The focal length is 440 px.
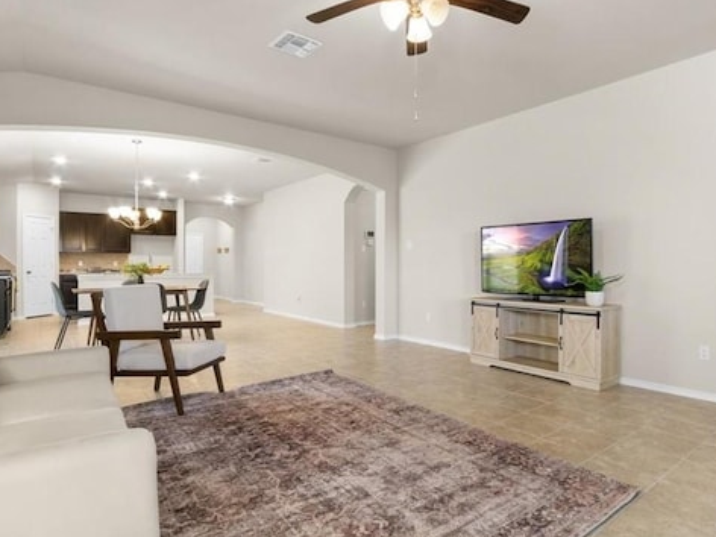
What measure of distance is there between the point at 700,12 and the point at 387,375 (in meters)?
3.82

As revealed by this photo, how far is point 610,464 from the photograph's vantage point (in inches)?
92.5

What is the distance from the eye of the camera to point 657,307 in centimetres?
362

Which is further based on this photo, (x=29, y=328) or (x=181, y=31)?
(x=29, y=328)

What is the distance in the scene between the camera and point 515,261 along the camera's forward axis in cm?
454

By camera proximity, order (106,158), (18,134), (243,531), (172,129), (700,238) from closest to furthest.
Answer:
(243,531)
(700,238)
(172,129)
(18,134)
(106,158)

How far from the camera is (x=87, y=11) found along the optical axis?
9.86ft

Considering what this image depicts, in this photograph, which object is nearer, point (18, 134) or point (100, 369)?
point (100, 369)

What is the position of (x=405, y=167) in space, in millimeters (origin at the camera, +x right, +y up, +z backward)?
(730, 1490, -6432)

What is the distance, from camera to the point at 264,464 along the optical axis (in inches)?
99.7

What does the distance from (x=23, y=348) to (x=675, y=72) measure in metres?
8.12

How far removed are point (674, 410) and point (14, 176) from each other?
11.0 m

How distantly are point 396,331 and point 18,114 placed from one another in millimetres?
4848

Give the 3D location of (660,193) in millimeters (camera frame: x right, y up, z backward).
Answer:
(2641, 653, -3587)

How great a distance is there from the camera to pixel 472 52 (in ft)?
11.1

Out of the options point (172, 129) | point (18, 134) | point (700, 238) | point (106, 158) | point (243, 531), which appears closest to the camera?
point (243, 531)

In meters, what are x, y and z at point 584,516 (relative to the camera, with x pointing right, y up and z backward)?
(1.00, -1.09, -1.87)

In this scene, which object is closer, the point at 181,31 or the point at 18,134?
the point at 181,31

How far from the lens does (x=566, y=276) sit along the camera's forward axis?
13.2 feet

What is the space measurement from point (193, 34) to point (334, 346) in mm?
3991

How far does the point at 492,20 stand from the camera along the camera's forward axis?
113 inches

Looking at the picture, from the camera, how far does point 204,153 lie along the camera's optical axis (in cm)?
680

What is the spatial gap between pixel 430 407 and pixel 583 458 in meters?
1.20
